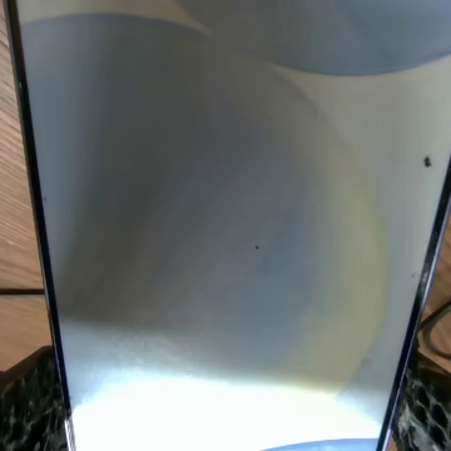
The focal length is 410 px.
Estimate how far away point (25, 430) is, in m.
0.07
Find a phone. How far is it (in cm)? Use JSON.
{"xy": [244, 125], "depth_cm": 6.9}
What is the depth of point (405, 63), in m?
0.06
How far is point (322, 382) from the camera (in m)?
0.09
